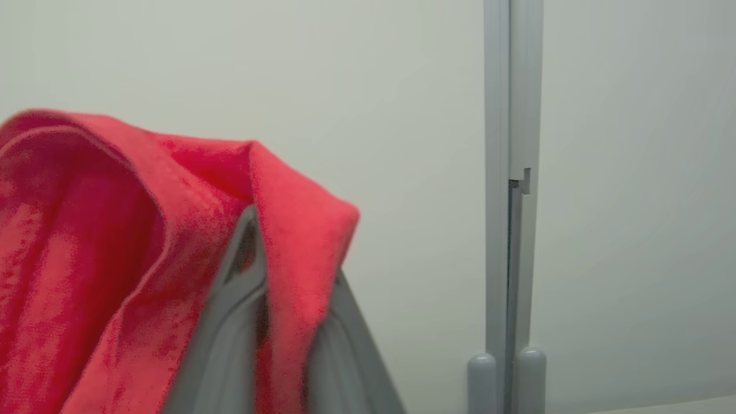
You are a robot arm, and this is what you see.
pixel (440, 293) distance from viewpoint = 24.6 in
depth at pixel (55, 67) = 18.5 in
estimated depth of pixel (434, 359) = 25.7 in
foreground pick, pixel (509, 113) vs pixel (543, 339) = pixel (509, 113)
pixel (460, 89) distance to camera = 21.9 in
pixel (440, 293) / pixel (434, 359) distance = 4.1 in
